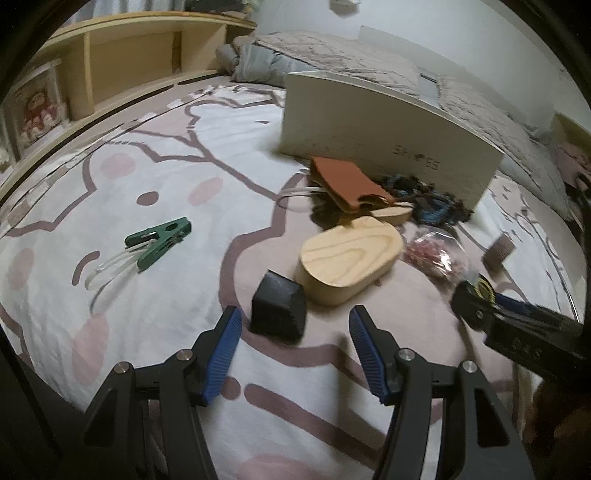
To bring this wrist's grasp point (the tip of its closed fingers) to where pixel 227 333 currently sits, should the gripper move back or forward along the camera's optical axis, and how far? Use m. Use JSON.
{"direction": "back", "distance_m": 0.036}

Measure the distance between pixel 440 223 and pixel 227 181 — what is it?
217 millimetres

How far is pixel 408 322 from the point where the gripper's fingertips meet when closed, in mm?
80

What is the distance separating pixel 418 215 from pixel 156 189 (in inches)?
10.30

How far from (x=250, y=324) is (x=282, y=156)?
225 millimetres

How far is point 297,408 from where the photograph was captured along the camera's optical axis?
0.095 meters

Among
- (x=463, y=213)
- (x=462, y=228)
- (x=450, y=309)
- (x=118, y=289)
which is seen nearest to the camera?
(x=118, y=289)

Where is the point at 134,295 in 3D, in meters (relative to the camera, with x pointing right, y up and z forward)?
(-0.098, -0.026, 0.113)

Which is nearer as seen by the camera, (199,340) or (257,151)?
(199,340)

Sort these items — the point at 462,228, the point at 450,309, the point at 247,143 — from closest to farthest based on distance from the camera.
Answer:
the point at 450,309 → the point at 462,228 → the point at 247,143

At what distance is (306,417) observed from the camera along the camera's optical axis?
0.092 meters

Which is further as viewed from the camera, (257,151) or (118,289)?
(257,151)

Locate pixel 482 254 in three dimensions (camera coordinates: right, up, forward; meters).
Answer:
(0.223, -0.002, 0.199)

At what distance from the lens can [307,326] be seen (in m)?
0.127

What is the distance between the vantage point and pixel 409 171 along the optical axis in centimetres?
25.1

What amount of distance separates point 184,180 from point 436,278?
0.251 metres

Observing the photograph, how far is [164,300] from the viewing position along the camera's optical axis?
11.7cm

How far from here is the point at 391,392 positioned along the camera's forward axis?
0.061 m

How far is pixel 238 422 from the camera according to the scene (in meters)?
0.085

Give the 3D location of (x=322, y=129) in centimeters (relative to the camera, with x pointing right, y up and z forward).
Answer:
(3.6, 15.2, 24.8)

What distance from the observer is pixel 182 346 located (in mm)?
104

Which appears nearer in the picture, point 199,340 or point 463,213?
point 199,340

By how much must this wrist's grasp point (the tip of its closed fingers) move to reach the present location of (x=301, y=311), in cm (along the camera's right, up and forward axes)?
(0.5, 0.3, -1.0)

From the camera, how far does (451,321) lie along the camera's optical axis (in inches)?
5.44

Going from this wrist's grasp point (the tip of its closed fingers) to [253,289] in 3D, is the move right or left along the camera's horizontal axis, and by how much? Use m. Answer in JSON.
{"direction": "left", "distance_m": 0.024}

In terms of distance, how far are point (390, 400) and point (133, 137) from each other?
1.260ft

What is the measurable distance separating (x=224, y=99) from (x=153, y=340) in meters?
0.492
